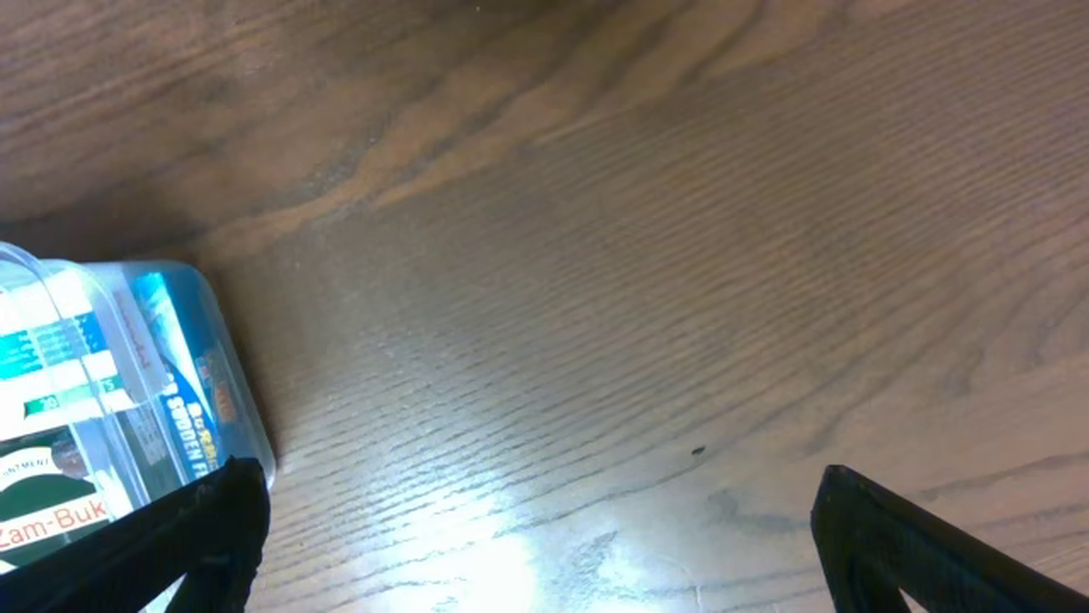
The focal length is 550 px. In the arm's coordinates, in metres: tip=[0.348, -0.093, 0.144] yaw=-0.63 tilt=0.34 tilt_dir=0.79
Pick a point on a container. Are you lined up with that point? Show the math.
Container: pixel (126, 399)
Where the gripper would land: (523, 348)
Offset right in the image ≈ -0.141 m
Offset up in the image ≈ -0.009 m
Image right, in the arm's axes = (cos(yaw), sin(yaw)) = (cos(-0.63), sin(-0.63)) = (0.808, -0.589)
Image up, in the arm's axes = (-sin(yaw), cos(yaw)) = (0.589, 0.808)
Move = offset right * image right + offset up * image up = -0.141 * (0.808, -0.589) + (-0.009) * (0.589, 0.808) = (-0.119, 0.076) m
Goal = tip + move = (0.348, -0.093) + (-0.119, 0.076) = (0.229, -0.017) m
Distance to move = sqrt((-0.119)^2 + 0.076^2) = 0.141 m
Lined up (within 0.02 m)? 0.141 >= 0.02, so no
